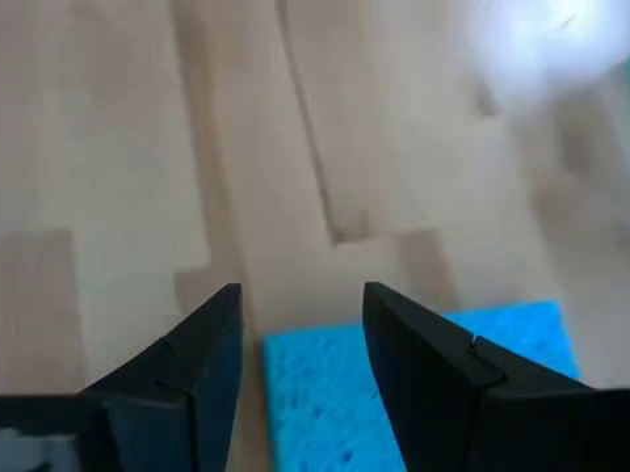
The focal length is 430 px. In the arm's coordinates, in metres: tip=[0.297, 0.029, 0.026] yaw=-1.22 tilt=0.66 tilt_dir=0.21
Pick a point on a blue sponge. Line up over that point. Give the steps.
Blue sponge: at (330, 396)
Going straight down, the gripper lands at: (288, 321)
Gap right in the image: about 0.013 m
Gap up in the image: about -0.025 m
Image right, in the arm's axes = (cos(yaw), sin(yaw)) = (cos(-1.22), sin(-1.22)) = (0.344, -0.939)
Image up, in the arm's axes = (-sin(yaw), cos(yaw)) = (0.939, 0.344)
Move = gap right * image right + gap up * image up = 0.013 * (0.344, -0.939) + (-0.025) * (0.939, 0.344) = (-0.019, -0.021) m
Target = tip + move = (0.297, 0.029) + (-0.019, -0.021) = (0.278, 0.008) m
Distance to move = sqrt((-0.019)^2 + (-0.021)^2) = 0.028 m
Lined up before the move (within 0.02 m)? 0.028 >= 0.02, so no
